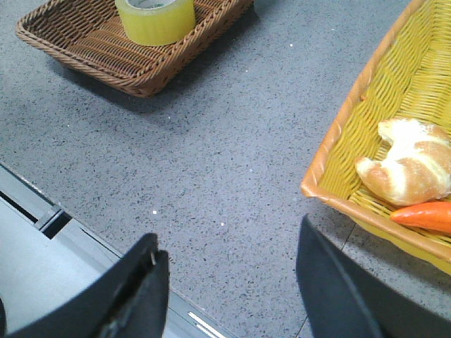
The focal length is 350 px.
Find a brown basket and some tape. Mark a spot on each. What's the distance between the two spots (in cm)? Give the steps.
Brown basket: pixel (80, 32), depth ≈ 53.9 cm
Tape: pixel (152, 22), depth ≈ 48.1 cm
Offset in the image plane ≈ 12.2 cm
Depth offset = 53.9 − 48.1 = 5.8 cm
Straight-line distance = √(offset in the image plane² + depth offset²) = √(12.2² + 5.8²) = 13.5 cm
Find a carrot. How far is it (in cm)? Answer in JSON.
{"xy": [431, 215], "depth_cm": 29.9}
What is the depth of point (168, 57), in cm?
41.5
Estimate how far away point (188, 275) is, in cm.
32.2
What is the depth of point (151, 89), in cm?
43.2
